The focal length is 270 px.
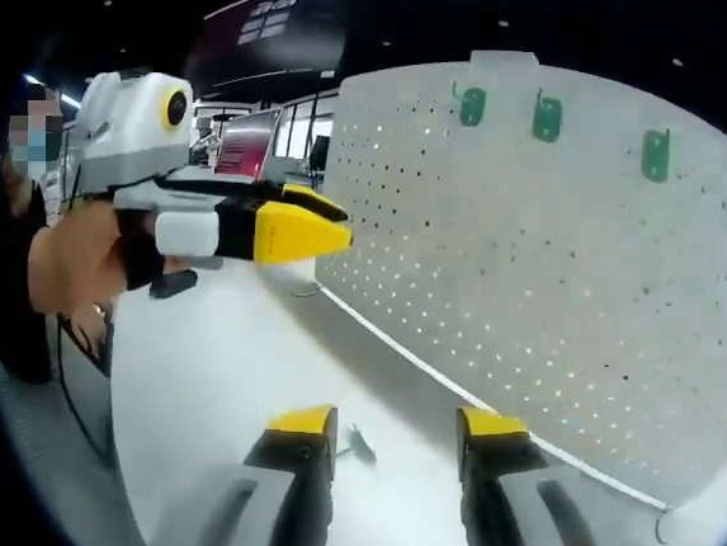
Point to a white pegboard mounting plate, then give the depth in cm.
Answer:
(567, 252), 17.7 cm

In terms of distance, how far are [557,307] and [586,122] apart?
0.550 feet

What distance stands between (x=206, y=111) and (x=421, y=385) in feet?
22.810

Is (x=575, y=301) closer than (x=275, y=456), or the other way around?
(x=275, y=456)

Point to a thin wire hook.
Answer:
(656,531)

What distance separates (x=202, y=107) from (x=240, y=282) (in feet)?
21.908

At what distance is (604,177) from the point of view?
138 millimetres

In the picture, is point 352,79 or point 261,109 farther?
point 261,109

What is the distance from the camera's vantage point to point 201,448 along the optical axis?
0.571 ft

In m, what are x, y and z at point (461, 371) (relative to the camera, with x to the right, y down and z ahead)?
(0.111, 0.114, 0.281)

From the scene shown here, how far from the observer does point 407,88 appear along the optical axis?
0.877ft

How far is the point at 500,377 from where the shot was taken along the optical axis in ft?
0.796

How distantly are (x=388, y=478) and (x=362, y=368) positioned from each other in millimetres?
147

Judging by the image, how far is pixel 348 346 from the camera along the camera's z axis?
0.354 meters

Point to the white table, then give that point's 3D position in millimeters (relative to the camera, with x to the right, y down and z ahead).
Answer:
(226, 365), at (-169, 108, 282)

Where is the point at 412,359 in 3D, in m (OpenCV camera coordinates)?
(0.064, 0.115, 0.337)

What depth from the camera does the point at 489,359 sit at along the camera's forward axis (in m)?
0.252

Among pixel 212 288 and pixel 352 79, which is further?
pixel 212 288

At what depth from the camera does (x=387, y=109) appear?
29.7 centimetres

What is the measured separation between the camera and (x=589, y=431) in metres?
0.162
